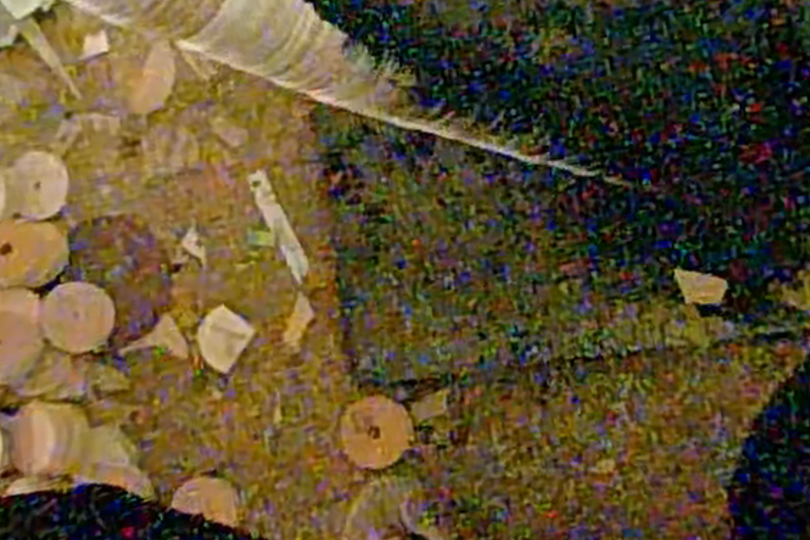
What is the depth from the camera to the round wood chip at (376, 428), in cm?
74.5
